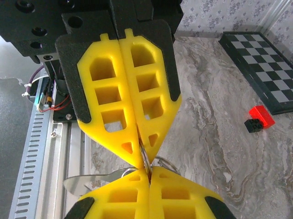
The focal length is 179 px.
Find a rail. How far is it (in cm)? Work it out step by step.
Pixel: (41, 151)
Endpoints: (21, 162), (42, 166)
Apparent size = √((42 - 21)² + (166 - 162)²) = 21 px
Physical size ≈ 4.1 cm
Depth = focal length × physical size / apparent size = 179 × 4.1 / 21 = 34.9 cm
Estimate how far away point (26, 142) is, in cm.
36.9
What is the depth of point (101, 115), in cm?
7.9
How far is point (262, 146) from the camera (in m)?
0.454
